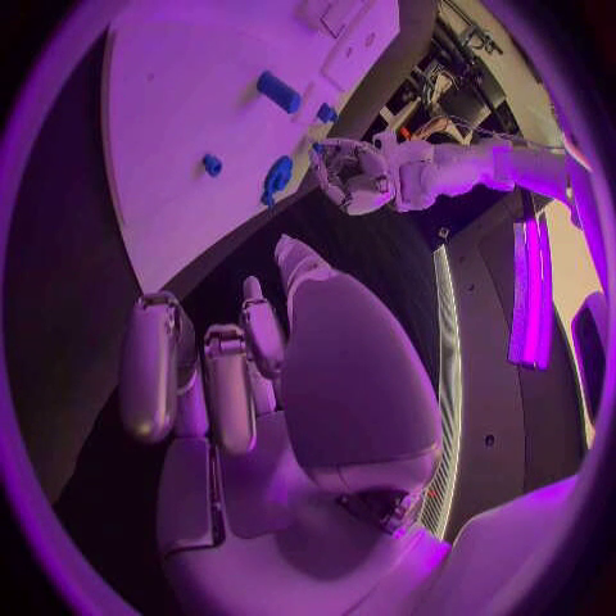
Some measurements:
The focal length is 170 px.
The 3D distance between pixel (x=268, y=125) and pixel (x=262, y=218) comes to 22.4 centimetres.
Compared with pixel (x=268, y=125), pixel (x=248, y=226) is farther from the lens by 18.1 centimetres.
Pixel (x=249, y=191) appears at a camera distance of 23.3 centimetres.
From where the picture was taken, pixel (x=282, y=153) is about 23.1 centimetres away.
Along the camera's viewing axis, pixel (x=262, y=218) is 37.3 centimetres out.
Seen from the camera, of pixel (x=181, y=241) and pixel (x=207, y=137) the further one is pixel (x=181, y=241).
